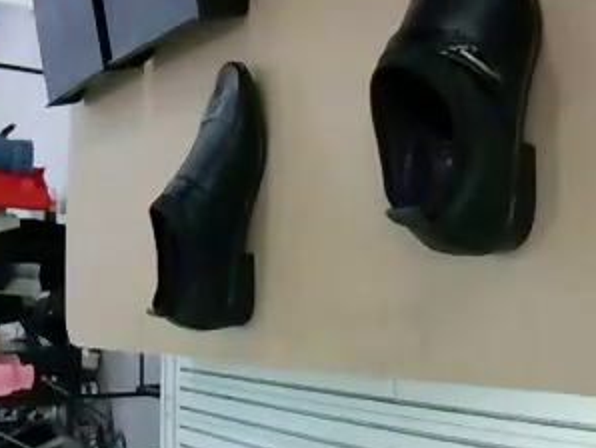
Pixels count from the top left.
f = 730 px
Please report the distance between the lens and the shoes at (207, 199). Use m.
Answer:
0.677 m
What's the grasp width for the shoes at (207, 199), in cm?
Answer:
9.6 cm
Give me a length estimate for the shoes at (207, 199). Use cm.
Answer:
26.1 cm
